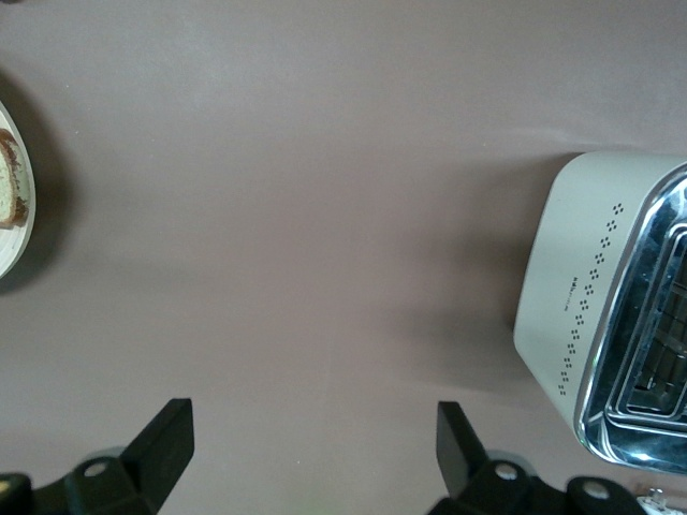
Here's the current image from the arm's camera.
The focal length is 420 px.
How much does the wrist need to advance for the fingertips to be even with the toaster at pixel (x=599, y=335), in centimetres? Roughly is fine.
15 cm
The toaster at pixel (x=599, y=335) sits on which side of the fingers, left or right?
Right
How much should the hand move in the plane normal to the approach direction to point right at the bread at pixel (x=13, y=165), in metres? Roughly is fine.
0.33 m to the left and 0.12 m up
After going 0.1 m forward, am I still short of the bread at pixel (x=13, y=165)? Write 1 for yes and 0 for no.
1
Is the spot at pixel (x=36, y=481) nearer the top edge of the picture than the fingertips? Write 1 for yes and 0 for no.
0
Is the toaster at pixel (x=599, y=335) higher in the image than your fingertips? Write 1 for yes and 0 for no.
1
